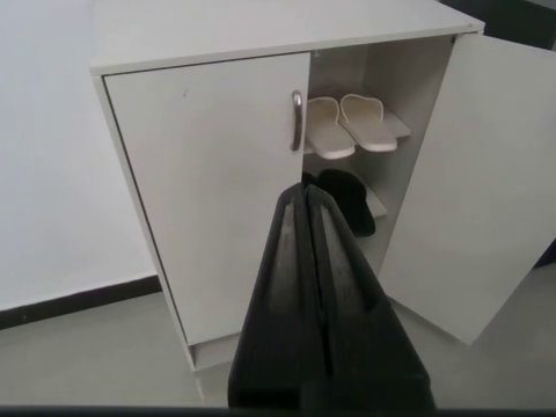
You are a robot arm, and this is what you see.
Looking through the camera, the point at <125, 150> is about 44.0 centimeters away.
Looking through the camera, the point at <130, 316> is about 97.9 centimeters away.
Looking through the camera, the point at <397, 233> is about 77.0 centimeters away.
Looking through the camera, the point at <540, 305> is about 106.6 centimeters away.
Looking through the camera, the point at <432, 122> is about 60.3 centimeters away.
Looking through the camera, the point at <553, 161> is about 52.0 centimeters away.
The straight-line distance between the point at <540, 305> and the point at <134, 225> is 111.2 centimeters.
